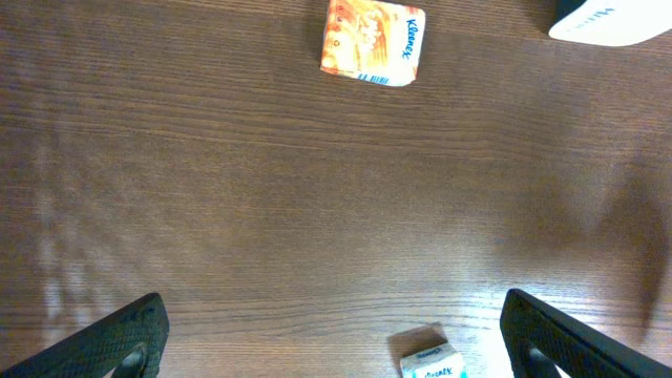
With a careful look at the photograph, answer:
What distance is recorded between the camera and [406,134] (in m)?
0.297

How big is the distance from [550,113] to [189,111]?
0.317 metres

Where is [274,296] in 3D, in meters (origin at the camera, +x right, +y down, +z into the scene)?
(-0.055, 0.094, 0.301)

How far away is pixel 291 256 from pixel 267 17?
0.652 feet

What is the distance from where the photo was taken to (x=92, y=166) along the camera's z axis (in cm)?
26.9

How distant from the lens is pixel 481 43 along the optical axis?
294 mm

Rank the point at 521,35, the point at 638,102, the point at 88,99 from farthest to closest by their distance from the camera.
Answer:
the point at 638,102
the point at 521,35
the point at 88,99

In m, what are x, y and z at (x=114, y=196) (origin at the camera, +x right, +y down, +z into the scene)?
(-0.180, 0.006, 0.274)

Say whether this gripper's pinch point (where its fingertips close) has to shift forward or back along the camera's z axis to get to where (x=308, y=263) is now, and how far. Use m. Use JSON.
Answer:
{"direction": "forward", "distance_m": 0.205}

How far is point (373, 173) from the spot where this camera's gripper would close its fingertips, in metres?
0.210

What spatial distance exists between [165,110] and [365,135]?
0.164 m

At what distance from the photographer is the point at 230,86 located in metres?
0.274

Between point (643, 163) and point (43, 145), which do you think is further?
point (643, 163)

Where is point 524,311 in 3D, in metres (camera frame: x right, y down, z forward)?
(0.047, 0.030, 0.085)

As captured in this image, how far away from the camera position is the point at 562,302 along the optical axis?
0.338 metres

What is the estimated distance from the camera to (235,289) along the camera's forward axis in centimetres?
29.6

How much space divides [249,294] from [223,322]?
3.4 cm

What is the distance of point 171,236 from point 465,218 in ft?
0.848

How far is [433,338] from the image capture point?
0.325 metres

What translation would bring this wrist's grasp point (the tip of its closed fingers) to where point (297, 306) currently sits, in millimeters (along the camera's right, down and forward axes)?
(-34, 70, 209)

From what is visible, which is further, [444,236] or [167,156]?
[444,236]

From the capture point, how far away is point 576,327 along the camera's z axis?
0.231ft

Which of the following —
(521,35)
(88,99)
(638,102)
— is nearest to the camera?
(88,99)

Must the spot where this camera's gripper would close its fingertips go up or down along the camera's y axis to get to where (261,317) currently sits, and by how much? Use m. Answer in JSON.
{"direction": "down", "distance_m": 0.080}

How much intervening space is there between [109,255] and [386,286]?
0.782ft

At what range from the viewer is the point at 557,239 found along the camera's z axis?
0.327 m
